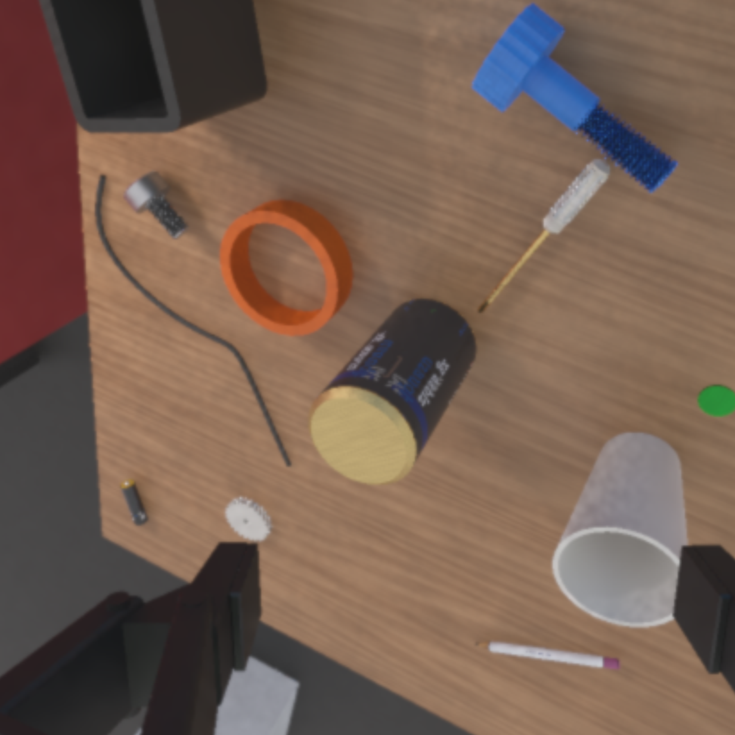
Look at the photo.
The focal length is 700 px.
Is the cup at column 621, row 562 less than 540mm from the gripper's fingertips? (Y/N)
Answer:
Y
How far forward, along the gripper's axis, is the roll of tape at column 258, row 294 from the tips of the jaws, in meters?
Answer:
approximately 0.36m
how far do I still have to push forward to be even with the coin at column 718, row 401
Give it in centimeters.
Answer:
approximately 25cm
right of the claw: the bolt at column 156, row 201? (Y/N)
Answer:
N
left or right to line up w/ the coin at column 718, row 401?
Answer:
right
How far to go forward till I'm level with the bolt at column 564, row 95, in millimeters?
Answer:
approximately 214mm
